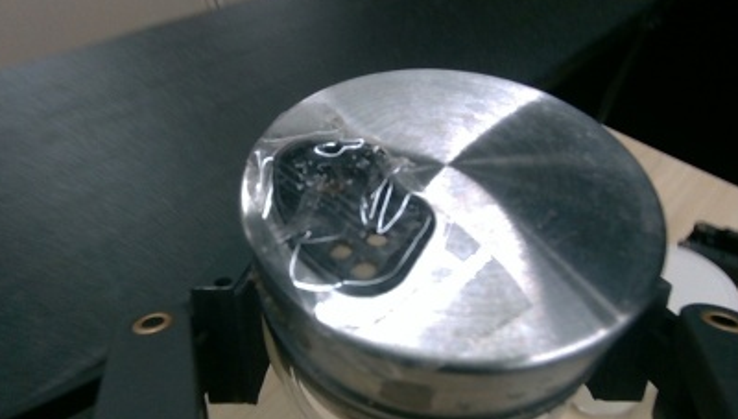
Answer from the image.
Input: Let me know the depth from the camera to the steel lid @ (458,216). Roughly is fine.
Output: 8 cm
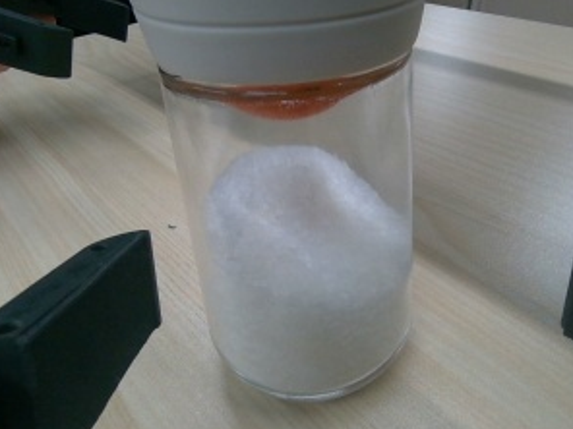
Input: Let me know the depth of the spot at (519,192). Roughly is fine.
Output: 20 cm
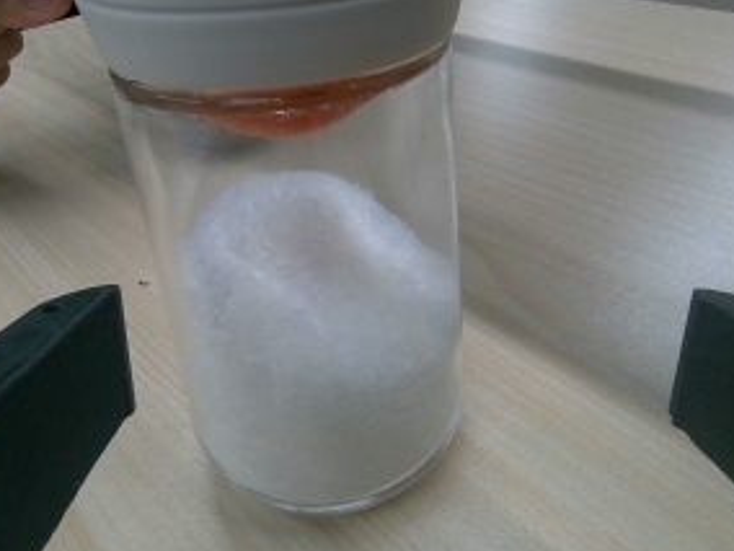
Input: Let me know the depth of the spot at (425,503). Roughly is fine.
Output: 13 cm
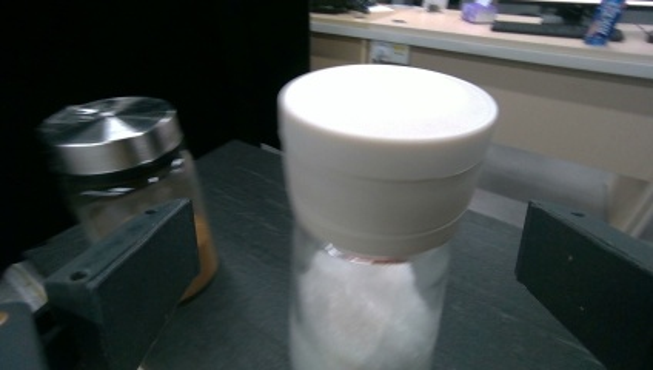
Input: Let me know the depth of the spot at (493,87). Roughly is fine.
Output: 134 cm
